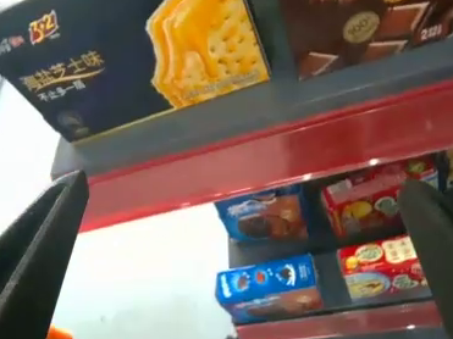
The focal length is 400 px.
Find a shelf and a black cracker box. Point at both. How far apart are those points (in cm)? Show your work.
Shelf: at (333, 132), depth: about 24.4 cm
Black cracker box: at (126, 54), depth: about 24.8 cm
Gap in the image plane: about 13.7 cm
Depth gap = 24.8 - 24.4 = 0.4 cm
Straight-line distance = sqrt(gap in the image plane^2 + depth gap^2) = sqrt(13.7^2 + 0.4^2) = 13.7 cm
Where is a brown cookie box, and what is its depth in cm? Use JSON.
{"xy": [371, 16], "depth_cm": 21.6}
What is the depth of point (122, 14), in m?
0.227
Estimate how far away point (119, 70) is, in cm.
25.8
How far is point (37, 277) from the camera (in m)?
0.093
